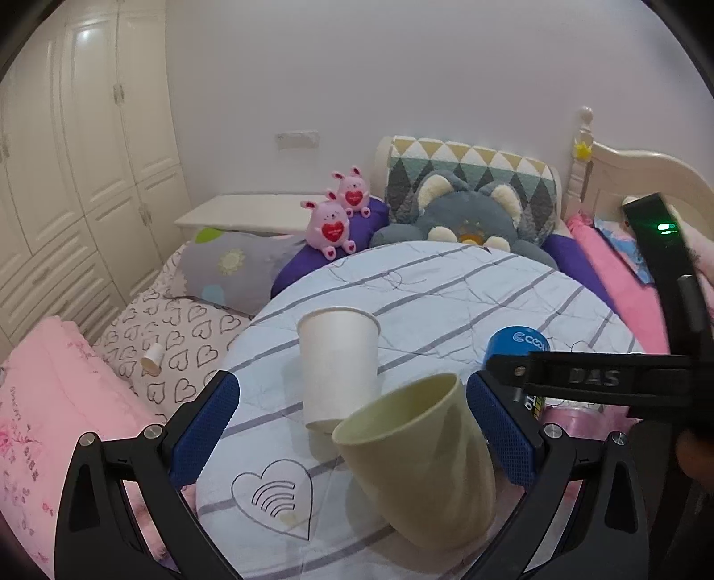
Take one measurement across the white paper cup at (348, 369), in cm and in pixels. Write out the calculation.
Actual size ≈ 5.9 cm
Endpoints: (301, 373), (377, 367)
Apparent size = √((377 − 301)² + (373 − 367)²) = 76 px
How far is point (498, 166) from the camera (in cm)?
83.8
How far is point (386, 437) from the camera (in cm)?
10.6
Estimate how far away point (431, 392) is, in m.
0.146
